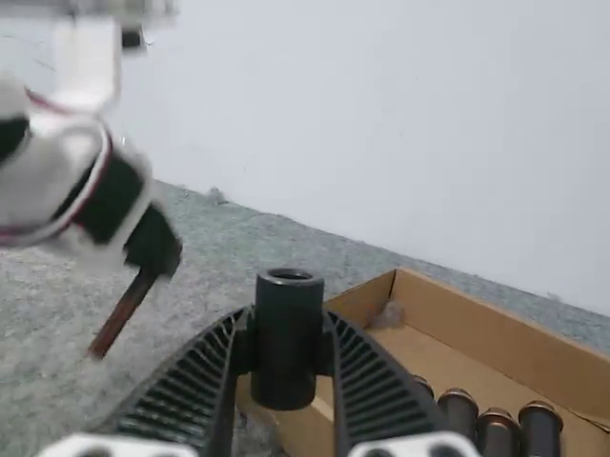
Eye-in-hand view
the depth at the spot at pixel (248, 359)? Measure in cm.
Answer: Estimated at 11.4 cm.
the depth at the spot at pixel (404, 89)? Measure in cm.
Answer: Estimated at 44.2 cm.
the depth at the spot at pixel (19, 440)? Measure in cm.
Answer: Estimated at 21.6 cm.
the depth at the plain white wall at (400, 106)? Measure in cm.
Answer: Estimated at 44.9 cm.
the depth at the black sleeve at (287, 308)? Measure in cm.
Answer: Estimated at 11.1 cm.
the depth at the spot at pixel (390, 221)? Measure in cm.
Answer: Estimated at 48.7 cm.
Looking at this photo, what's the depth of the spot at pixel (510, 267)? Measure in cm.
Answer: It's about 43.6 cm away.
